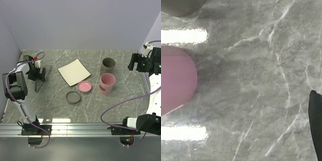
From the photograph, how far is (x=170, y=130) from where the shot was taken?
44.8 cm

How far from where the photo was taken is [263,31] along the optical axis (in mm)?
417

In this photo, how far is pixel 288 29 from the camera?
0.41m

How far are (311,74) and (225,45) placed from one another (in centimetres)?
13.8

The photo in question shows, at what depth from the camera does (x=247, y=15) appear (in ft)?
1.37

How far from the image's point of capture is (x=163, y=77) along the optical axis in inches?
11.92

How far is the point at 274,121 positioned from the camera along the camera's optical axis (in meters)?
0.43

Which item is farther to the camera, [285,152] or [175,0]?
[285,152]

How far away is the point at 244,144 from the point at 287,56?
0.497 ft

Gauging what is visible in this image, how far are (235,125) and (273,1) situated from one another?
0.20 meters

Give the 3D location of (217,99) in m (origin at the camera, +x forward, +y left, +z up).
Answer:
(0.434, 0.038, -0.029)

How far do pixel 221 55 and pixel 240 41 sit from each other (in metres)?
0.04

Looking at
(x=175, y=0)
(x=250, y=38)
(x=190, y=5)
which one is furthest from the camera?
(x=250, y=38)

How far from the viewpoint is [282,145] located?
1.405ft

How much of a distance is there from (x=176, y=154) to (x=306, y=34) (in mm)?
280

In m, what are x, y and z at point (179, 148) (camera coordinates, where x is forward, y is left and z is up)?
(0.449, 0.100, -0.109)

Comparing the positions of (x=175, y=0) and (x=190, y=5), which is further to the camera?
(x=190, y=5)

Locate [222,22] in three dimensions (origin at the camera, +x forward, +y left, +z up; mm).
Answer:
(423, 29, 90)

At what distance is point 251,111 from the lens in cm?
42.9

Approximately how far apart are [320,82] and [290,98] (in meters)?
0.05

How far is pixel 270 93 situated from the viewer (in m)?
0.42

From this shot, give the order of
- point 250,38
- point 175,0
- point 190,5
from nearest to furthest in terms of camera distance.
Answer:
1. point 175,0
2. point 190,5
3. point 250,38

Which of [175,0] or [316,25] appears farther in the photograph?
[316,25]
